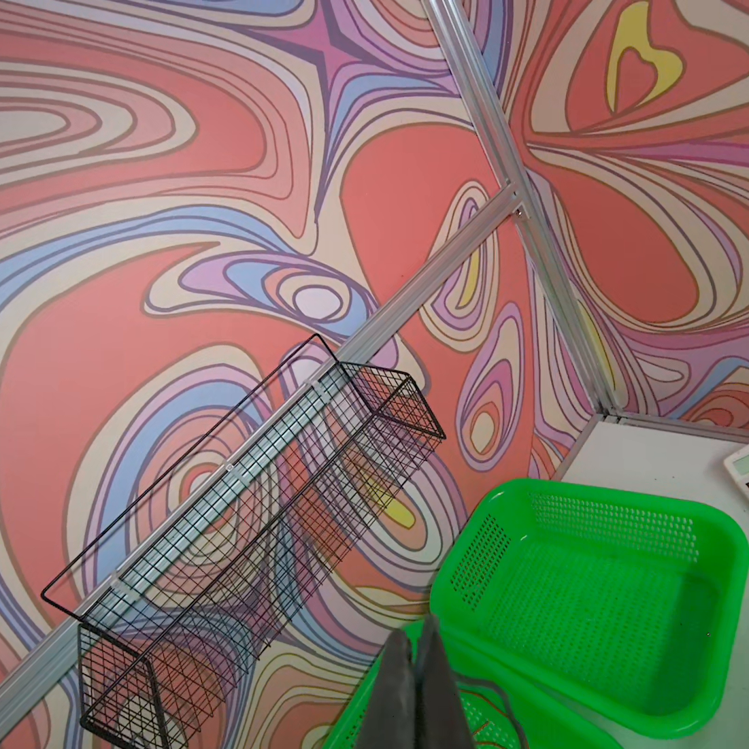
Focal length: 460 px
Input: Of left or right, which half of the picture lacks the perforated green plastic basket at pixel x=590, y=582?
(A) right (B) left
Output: (B) left
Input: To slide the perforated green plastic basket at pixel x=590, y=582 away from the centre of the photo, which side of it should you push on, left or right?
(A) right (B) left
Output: (B) left
